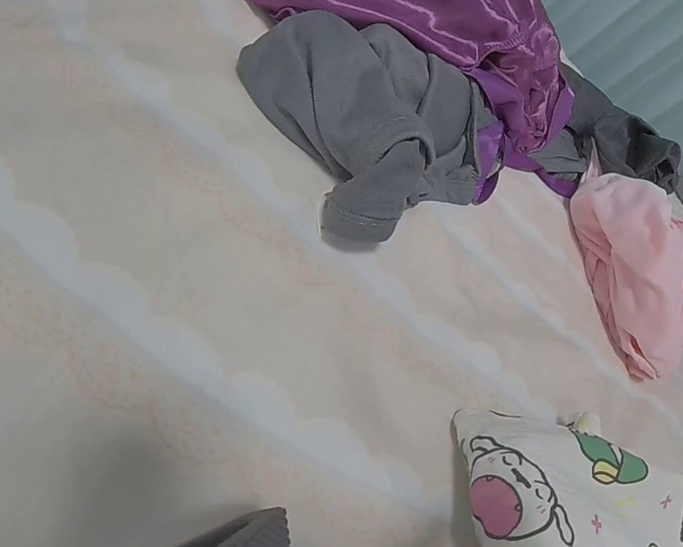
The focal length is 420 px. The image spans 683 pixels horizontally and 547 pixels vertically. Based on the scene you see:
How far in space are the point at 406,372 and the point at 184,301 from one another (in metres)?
0.090

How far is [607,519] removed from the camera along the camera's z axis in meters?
0.131

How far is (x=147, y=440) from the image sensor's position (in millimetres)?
115

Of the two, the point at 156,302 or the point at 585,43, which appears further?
the point at 585,43

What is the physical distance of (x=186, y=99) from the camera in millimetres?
182

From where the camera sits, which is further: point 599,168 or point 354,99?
point 599,168

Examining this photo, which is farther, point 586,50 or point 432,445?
point 586,50

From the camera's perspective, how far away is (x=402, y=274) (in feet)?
0.654

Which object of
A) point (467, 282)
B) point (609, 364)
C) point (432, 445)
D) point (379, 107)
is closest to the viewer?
point (432, 445)

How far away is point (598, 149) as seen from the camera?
365mm

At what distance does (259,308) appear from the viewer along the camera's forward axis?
15.5 centimetres

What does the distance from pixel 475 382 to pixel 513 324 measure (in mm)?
59

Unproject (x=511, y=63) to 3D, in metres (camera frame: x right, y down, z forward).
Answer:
(0.112, -0.154, 0.270)

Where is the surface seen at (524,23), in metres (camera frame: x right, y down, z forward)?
(0.129, -0.200, 0.281)

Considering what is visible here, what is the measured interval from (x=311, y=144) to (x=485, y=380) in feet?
0.467

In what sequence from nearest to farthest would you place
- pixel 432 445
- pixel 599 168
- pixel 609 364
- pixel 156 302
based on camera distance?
pixel 156 302, pixel 432 445, pixel 609 364, pixel 599 168

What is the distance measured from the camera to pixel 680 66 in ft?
3.424

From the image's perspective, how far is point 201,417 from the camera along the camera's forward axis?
0.414 ft

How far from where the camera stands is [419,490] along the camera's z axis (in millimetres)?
147

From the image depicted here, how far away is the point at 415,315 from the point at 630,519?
0.140m

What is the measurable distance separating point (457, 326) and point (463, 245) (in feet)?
0.198

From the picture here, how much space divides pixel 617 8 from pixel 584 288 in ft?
4.236

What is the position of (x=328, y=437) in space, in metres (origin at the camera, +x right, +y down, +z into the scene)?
(-0.006, 0.056, 0.142)
